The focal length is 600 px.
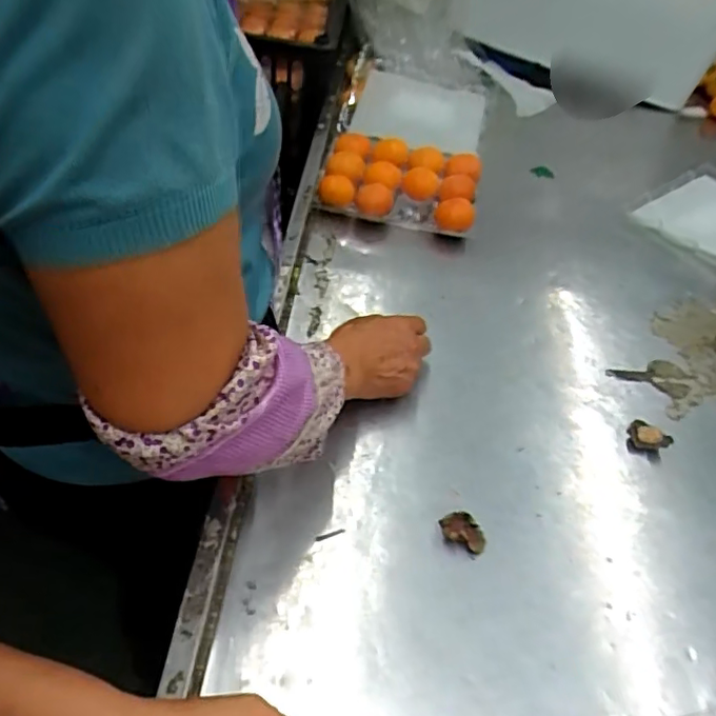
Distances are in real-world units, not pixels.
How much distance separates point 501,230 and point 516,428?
11.50 inches

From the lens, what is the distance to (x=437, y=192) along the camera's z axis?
80.8 centimetres

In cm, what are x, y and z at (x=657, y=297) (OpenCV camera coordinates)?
(36.3, -7.3, 73.2)

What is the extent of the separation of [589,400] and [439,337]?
0.174 metres

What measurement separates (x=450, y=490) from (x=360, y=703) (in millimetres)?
197

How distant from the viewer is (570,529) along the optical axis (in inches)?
21.60

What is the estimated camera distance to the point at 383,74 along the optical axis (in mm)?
937

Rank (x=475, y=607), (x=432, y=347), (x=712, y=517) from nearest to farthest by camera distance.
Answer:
1. (x=475, y=607)
2. (x=712, y=517)
3. (x=432, y=347)

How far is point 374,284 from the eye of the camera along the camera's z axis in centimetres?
74.9

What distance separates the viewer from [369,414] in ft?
2.037

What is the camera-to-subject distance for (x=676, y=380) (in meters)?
0.654

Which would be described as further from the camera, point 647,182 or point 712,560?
point 647,182

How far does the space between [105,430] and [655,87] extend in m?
1.526

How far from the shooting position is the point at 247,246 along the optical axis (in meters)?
0.449

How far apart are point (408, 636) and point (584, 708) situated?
139 mm

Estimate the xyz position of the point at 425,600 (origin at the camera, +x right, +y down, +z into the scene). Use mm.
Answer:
(56, 202, 503)

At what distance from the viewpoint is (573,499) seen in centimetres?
56.8

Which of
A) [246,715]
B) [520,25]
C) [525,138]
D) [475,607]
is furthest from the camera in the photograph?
[520,25]

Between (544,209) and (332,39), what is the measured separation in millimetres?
458

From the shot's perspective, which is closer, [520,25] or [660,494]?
[660,494]

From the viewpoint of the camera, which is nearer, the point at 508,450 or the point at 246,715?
the point at 246,715

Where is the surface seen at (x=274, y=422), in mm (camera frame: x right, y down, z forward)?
(-51, 39, 368)

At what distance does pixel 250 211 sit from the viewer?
16.82 inches
